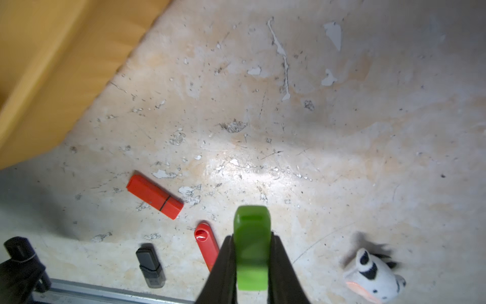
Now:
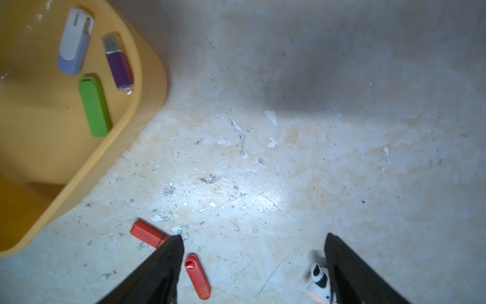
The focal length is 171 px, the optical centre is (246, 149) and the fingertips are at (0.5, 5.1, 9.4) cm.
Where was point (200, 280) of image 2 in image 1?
[212, 253]
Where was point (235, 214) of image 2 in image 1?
[262, 178]
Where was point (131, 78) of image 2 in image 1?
out of view
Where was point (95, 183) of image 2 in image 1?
[76, 117]
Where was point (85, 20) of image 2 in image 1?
out of view
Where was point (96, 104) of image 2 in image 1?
out of view
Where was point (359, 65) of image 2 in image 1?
out of view
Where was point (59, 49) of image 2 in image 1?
out of view
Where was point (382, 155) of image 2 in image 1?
out of view
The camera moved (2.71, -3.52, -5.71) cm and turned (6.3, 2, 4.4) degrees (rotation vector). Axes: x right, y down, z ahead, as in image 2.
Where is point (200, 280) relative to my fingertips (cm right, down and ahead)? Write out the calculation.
Same point in image 1: (212, 253)
Lens distortion: small
With the camera's turn undone = (212, 253) rotated by (-6.3, -2, -4.4) degrees = (212, 284)
Parallax in x = 212 - 200 = 12 px
Pixels from centre = 212 - 246 = -34 px
Depth = (focal length × move right - pixels from centre × move ahead) / parallax = (171 × 2.71 - (-34) × (-5.71)) / 12 = (463.41 - 194.14) / 12 = 269.27 / 12 = 22.4 cm
Right of the camera ≈ -6.1 cm
Down from the camera ≈ 16.1 cm
From the fingertips = (right, down, depth) - fingertips = (-6.1, 16.1, 22.4) - (0.5, 5.1, 9.4) = (-6.6, 11.0, 13.0) cm
If I closed now, would that point be between the fingertips? no
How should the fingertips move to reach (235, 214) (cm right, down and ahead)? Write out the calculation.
Same point in image 1: (262, 178)
Lens distortion: small
With the camera's turn undone = (262, 178) rotated by (-6.3, -2, -4.4) degrees = (259, 197)
Parallax in x = 259 - 235 = 24 px
Pixels from centre = 259 - 246 = 13 px
Depth = (focal length × move right - pixels from centre × move ahead) / parallax = (171 × 2.71 - 13 × (-5.71)) / 24 = (463.41 - (-74.23)) / 24 = 537.64 / 24 = 22.4 cm
Right of the camera ≈ -1.5 cm
Down from the camera ≈ 8.0 cm
From the fingertips = (right, down, depth) - fingertips = (-1.5, 8.0, 22.4) - (0.5, 5.1, 9.4) = (-2.0, 2.9, 13.0) cm
If I closed now, would that point be between the fingertips? no
